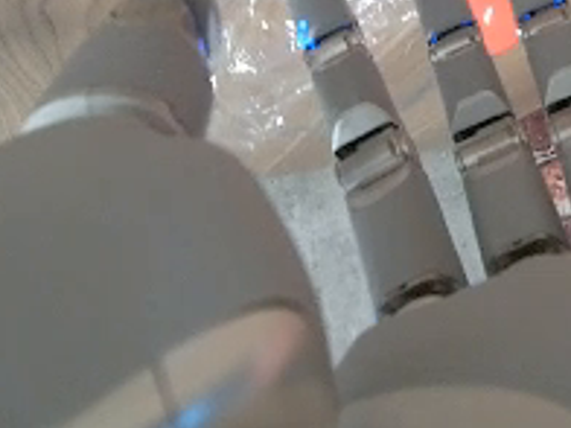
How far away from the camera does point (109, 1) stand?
326 mm

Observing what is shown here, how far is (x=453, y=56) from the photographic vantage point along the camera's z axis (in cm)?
14.3

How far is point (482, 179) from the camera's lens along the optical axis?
4.93 inches

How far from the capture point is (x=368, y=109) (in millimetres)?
142
